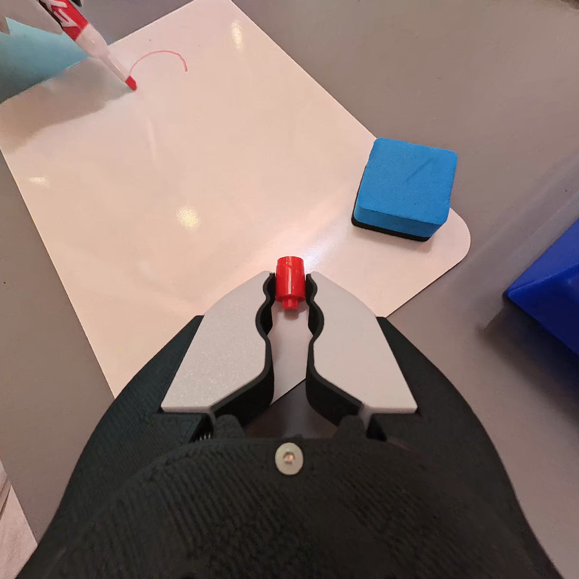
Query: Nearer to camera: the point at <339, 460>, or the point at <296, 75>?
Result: The point at <339, 460>
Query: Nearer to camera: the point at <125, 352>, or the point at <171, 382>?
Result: The point at <171, 382>
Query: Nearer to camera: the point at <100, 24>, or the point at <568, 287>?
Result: The point at <568, 287>
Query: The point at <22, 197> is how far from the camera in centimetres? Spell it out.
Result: Eighteen centimetres
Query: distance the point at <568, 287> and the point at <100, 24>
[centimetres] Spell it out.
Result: Thirty-nine centimetres
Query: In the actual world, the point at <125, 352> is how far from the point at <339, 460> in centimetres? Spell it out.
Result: Fourteen centimetres
